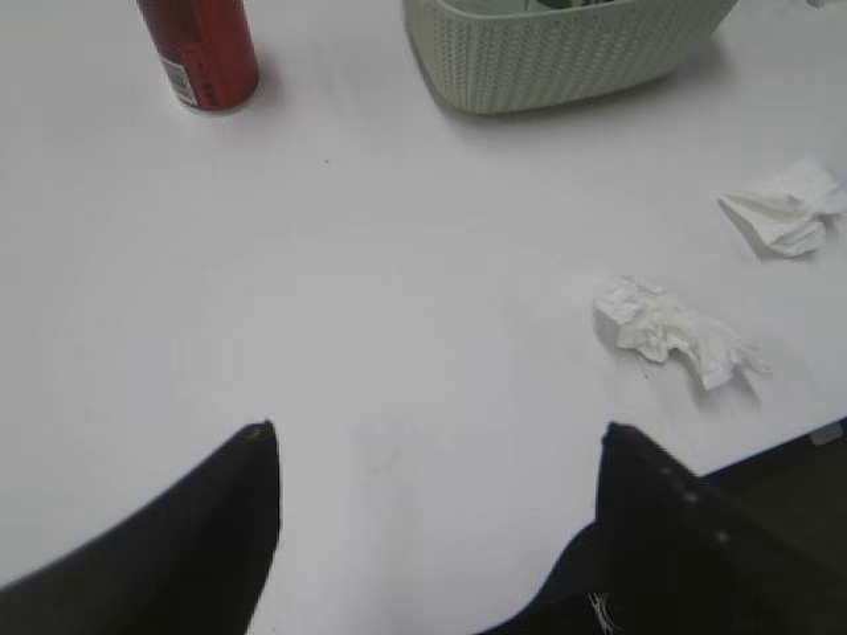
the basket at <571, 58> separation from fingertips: 32 cm
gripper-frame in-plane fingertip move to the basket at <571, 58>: 8 cm to the right / 7 cm up
